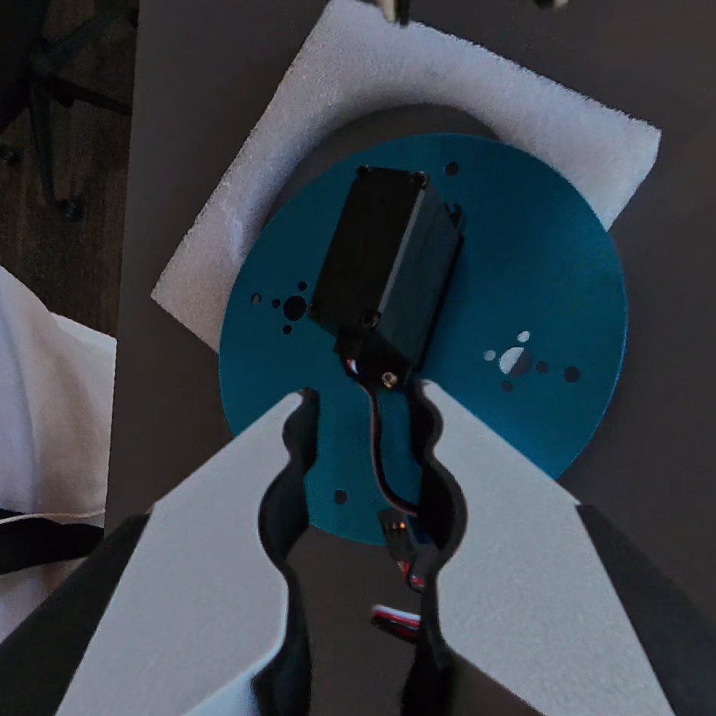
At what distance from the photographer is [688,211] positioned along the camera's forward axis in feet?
0.540

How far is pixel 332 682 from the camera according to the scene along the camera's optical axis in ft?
0.540

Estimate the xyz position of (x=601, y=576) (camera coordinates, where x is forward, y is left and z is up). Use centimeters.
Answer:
(7.8, -3.5, -3.1)

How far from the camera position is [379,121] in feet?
0.671

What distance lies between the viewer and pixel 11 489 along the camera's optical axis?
0.249 metres

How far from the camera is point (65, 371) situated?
0.286m

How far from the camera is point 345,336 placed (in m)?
0.147

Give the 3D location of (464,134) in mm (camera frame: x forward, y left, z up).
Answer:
(193, -33, 66)

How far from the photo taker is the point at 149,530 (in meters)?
0.089

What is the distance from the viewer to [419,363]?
163 millimetres

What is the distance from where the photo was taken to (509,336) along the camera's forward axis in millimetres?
159
